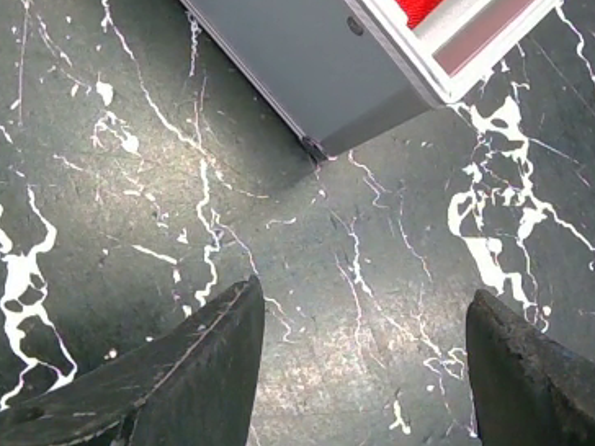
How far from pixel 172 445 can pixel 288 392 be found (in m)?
0.188

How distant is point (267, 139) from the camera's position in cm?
27.3

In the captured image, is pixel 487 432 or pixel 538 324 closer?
pixel 487 432

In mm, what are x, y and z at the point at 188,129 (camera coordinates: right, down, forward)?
(-43, -38, 266)

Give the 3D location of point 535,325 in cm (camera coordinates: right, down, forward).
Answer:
(11.6, 5.0, 30.1)

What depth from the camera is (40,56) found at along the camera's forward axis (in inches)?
9.98

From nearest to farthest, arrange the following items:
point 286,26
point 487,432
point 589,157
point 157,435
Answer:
point 157,435
point 487,432
point 286,26
point 589,157

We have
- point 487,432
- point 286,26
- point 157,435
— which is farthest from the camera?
point 286,26

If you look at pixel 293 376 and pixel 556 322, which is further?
pixel 556 322

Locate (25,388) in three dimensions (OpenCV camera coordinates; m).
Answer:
(-0.099, 0.061, 0.246)

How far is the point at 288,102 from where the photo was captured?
0.256 m

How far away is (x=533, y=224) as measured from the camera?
0.304m

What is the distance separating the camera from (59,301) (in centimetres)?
25.0

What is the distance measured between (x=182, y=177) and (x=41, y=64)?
0.066 m

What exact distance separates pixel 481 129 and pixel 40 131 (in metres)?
0.191

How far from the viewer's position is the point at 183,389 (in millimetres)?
92

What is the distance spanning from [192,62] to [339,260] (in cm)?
10.2

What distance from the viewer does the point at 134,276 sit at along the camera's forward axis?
10.13 inches

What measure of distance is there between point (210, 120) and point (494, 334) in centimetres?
18.2

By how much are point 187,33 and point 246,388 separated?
17.7 centimetres

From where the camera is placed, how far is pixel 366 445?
277 mm

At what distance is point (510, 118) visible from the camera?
0.304m

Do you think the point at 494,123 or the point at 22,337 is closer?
the point at 22,337
